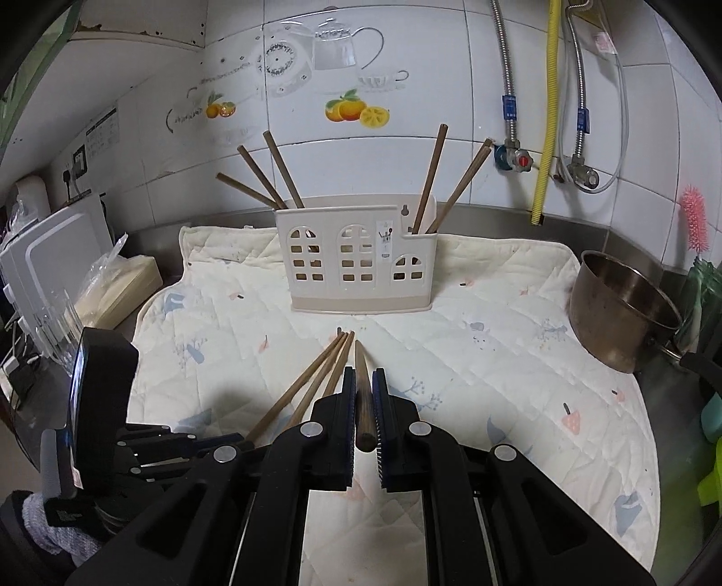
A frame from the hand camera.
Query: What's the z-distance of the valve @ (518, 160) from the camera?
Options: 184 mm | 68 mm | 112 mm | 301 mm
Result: 301 mm
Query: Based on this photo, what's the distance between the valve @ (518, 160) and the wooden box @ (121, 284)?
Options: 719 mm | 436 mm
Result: 719 mm
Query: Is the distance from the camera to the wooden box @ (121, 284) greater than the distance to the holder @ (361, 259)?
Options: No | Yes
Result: Yes
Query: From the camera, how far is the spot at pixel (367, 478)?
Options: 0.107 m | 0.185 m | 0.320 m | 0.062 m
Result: 0.185 m
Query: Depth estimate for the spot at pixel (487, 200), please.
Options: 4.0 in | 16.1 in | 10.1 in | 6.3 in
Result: 16.1 in
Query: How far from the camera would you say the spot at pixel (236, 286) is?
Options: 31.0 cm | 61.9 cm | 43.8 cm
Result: 43.8 cm
